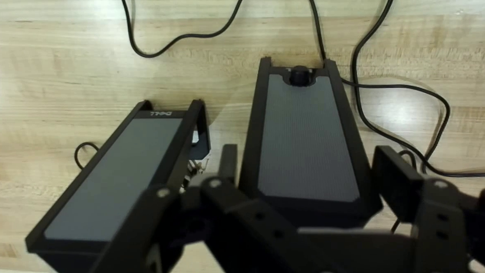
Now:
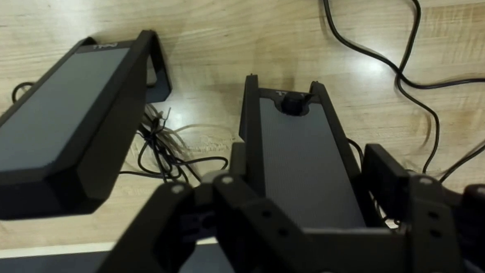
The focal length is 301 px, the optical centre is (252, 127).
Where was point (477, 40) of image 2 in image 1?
out of view
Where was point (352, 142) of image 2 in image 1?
hidden
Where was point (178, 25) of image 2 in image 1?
[224, 97]
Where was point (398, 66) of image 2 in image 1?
[423, 154]
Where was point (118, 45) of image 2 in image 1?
[172, 114]
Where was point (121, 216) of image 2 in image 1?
hidden
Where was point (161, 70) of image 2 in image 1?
[203, 133]
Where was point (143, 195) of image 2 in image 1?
hidden
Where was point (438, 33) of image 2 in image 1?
[463, 129]
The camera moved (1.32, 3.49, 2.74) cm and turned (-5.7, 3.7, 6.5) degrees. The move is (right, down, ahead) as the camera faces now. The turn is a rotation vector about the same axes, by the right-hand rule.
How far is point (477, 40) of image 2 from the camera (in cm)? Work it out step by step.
Match in image 1: out of view, so can't triangulate
Depth by eye ≈ 27.3 cm
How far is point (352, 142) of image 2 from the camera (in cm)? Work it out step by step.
Match in image 1: hidden, so can't triangulate
Depth by eye ≈ 32.8 cm
